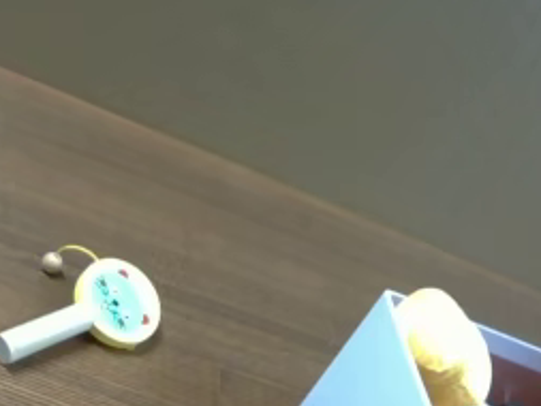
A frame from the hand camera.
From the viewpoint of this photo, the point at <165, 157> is 57.8 cm away.
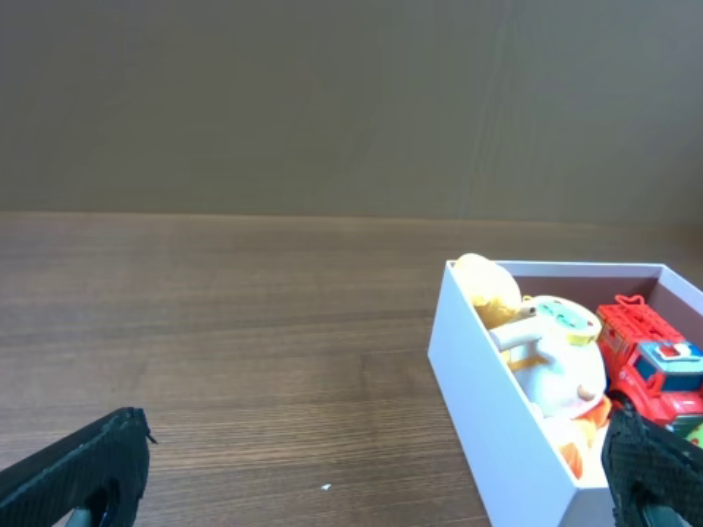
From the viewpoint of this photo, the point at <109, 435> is 8.4 cm away.
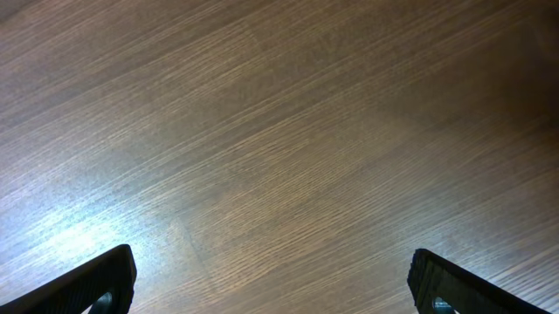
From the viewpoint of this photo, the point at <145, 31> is 30.7 cm away.
